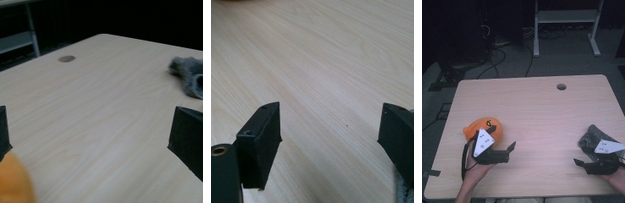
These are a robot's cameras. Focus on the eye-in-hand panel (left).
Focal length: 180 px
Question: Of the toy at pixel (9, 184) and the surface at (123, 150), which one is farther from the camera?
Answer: the surface at (123, 150)

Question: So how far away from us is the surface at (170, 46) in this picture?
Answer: ~561 mm

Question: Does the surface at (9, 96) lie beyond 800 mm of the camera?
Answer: nope

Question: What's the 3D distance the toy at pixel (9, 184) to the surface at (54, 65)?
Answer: ~349 mm

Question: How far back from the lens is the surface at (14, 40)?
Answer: ~1880 mm

